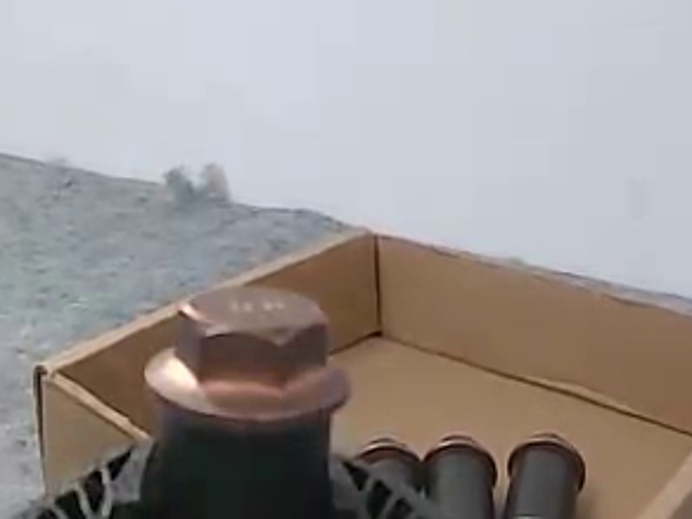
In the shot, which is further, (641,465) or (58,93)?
(58,93)

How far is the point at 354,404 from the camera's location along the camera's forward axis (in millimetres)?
337

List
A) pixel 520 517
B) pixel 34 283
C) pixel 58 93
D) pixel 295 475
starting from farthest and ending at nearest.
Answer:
pixel 58 93, pixel 34 283, pixel 520 517, pixel 295 475

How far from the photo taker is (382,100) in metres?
0.47

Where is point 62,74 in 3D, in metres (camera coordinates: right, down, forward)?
(-0.150, -0.098, 0.561)

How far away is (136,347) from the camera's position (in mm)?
292

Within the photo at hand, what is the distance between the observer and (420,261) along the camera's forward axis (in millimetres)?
365

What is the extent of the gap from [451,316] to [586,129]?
0.12 metres

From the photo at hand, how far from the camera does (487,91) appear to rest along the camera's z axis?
44.9cm

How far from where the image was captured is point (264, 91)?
0.50 m

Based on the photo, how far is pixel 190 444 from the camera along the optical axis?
111mm

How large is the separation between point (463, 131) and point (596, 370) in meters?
0.15

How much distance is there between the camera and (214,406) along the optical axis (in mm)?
110

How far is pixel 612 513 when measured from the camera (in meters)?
0.29

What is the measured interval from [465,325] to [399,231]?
135mm

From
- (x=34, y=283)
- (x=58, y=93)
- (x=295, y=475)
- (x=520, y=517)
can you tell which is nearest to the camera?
(x=295, y=475)

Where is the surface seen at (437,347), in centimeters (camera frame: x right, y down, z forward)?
(3.1, 3.0, 37.0)

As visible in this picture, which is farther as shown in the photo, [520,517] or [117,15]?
[117,15]

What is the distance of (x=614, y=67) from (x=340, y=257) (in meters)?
0.14

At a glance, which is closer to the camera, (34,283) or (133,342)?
(133,342)

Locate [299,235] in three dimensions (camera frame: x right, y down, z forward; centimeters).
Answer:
(-2.1, -1.1, 48.0)

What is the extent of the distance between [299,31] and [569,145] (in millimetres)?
133
